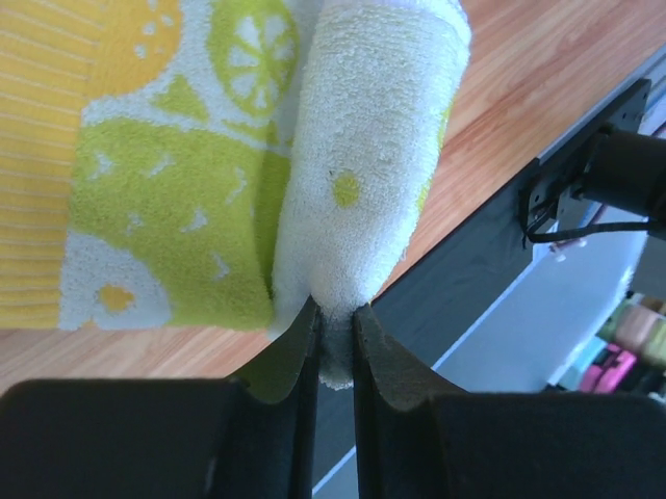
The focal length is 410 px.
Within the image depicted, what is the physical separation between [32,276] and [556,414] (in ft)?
0.415

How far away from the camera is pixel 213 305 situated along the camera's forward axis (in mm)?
134

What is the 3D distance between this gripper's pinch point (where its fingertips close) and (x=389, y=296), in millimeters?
114

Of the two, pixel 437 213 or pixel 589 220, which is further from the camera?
pixel 589 220

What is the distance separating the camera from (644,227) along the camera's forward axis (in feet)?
1.031

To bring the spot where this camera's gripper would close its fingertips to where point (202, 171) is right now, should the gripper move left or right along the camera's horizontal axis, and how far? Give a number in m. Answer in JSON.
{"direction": "left", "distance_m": 0.040}

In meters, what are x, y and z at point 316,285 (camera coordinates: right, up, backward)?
(-0.007, -0.010, -0.128)

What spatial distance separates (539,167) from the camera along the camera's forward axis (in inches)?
12.53

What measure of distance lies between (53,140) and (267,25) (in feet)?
0.222

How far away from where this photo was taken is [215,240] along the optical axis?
0.129 metres

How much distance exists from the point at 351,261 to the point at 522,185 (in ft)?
0.783

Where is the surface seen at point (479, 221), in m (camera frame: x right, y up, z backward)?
(0.100, 0.022, -0.291)

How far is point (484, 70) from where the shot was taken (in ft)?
0.736

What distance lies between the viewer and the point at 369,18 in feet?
0.366

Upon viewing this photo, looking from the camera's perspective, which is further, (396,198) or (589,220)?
(589,220)

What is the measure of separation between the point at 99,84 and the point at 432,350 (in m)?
0.293

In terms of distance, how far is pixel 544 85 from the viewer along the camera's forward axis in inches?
10.76

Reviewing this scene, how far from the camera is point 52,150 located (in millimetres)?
98

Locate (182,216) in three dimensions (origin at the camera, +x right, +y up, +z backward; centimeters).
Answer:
(-4.7, 1.1, -12.2)

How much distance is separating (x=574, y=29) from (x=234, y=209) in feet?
0.888

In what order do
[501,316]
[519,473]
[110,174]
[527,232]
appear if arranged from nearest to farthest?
[519,473], [110,174], [527,232], [501,316]

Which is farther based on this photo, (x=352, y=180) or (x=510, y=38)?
(x=510, y=38)

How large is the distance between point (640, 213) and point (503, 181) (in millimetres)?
124

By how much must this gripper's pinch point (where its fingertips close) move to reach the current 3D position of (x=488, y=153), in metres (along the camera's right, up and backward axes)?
(0.098, 0.085, -0.115)

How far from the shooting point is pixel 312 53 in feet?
0.390

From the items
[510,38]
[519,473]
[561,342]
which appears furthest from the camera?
[561,342]

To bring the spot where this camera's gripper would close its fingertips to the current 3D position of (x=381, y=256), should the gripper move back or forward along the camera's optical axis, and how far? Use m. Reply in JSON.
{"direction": "back", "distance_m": 0.024}
